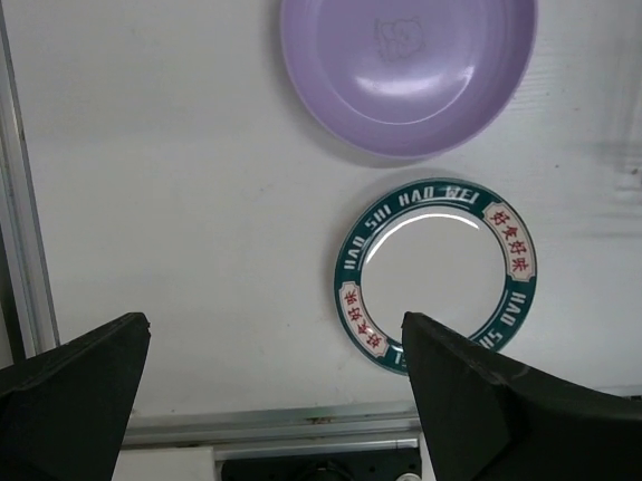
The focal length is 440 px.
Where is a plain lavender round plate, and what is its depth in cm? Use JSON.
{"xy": [405, 78], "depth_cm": 35.9}
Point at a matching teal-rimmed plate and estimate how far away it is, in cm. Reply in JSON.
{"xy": [438, 205], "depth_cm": 38.2}
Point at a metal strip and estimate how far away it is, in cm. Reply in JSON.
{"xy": [16, 209], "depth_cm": 38.9}
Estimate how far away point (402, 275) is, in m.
0.39
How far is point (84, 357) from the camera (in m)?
0.10
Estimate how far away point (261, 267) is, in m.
0.39
